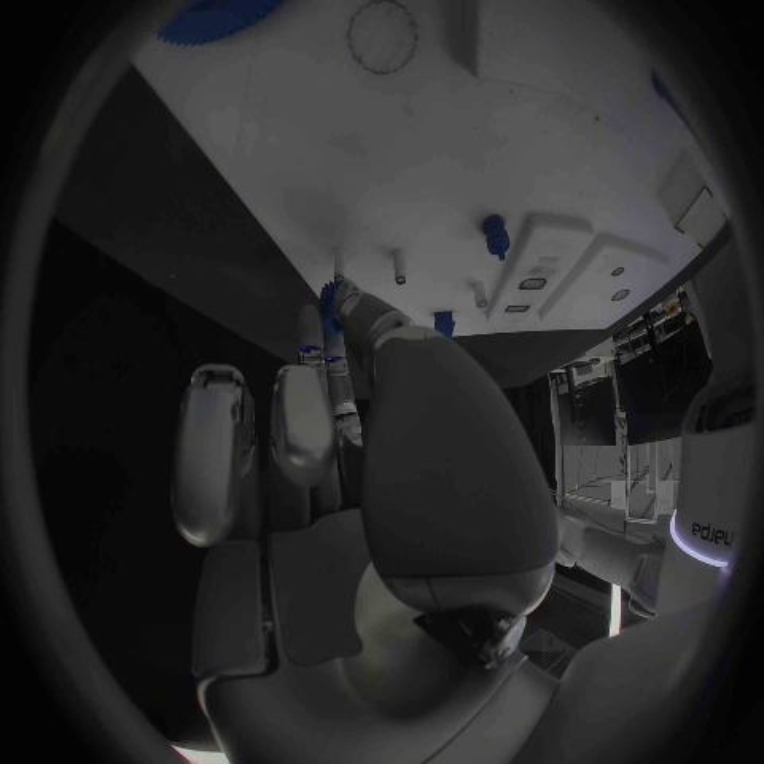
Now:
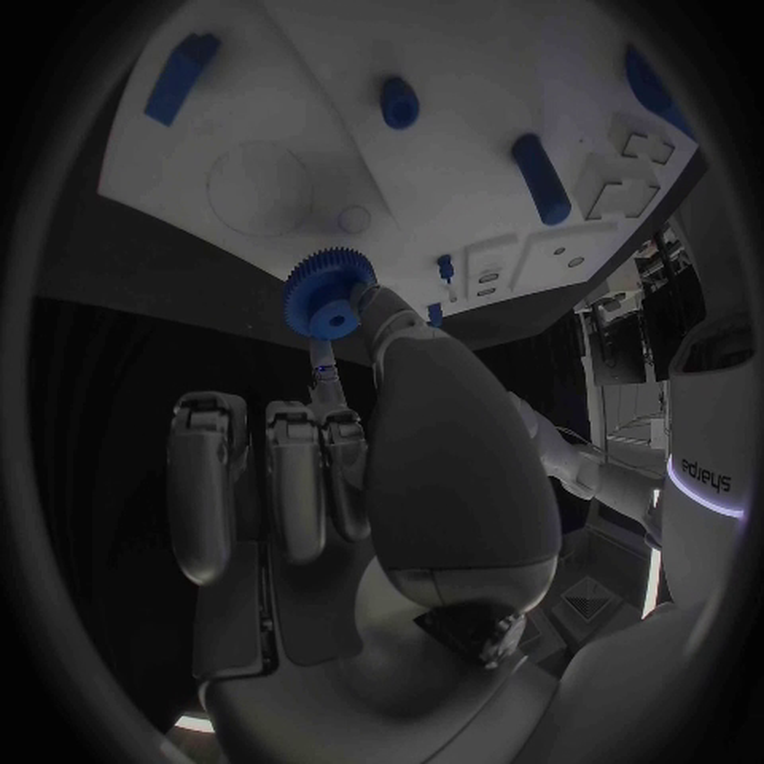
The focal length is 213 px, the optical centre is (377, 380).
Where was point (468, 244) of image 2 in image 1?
[536, 211]
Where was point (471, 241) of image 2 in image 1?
[540, 208]
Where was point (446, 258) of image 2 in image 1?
[498, 223]
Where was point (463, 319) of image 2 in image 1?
[470, 345]
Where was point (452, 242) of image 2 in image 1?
[518, 197]
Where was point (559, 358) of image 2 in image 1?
[532, 415]
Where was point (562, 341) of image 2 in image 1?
[537, 398]
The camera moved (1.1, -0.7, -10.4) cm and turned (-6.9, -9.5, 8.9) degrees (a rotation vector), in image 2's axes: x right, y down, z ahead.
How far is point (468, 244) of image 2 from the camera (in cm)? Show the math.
Same point in image 1: (536, 211)
Lens distortion: too large to triangulate
Depth ≈ 17.0 cm
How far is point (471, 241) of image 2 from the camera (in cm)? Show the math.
Same point in image 1: (540, 208)
Lens distortion: too large to triangulate
Depth ≈ 16.6 cm
